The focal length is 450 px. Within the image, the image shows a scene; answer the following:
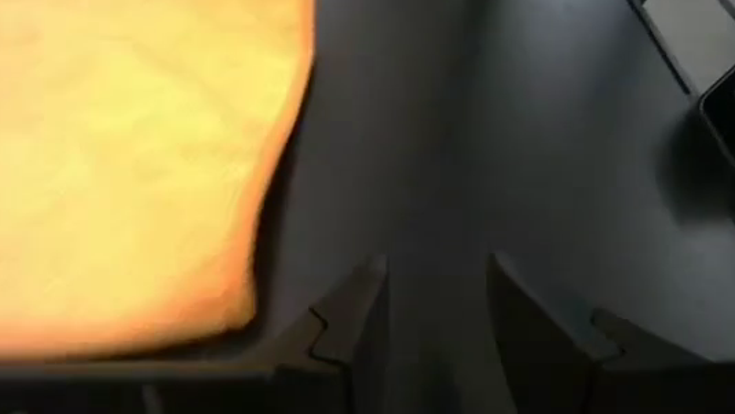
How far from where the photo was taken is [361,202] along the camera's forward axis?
157mm

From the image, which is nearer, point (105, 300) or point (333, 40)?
point (105, 300)

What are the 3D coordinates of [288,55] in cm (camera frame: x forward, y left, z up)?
(18.7, 3.3, 6.3)

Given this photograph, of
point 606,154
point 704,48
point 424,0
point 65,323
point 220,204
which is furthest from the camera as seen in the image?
point 704,48

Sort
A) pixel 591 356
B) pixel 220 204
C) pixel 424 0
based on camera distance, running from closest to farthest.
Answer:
pixel 591 356 < pixel 220 204 < pixel 424 0

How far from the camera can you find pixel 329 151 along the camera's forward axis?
0.17 meters

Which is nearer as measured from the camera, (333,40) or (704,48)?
(333,40)

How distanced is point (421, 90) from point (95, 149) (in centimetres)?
12.5

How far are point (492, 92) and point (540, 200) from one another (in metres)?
0.06

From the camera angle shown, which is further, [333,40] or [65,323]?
[333,40]

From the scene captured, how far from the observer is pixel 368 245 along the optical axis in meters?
0.15

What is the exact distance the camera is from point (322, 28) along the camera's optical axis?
0.692 feet

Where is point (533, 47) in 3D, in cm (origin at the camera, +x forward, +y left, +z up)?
(22.1, -8.5, 8.2)

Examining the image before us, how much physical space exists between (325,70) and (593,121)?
4.84 inches

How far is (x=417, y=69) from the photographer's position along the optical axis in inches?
7.93

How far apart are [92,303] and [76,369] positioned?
97 millimetres

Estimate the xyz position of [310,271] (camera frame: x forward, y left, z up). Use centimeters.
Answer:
(14.0, 1.7, -2.0)

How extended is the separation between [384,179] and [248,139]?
50 millimetres

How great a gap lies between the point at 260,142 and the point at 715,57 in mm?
2238

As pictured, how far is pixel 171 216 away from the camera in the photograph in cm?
13.9

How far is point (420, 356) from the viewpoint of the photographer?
0.13 metres

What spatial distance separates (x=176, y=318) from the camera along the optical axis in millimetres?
123

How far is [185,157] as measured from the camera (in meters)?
0.15
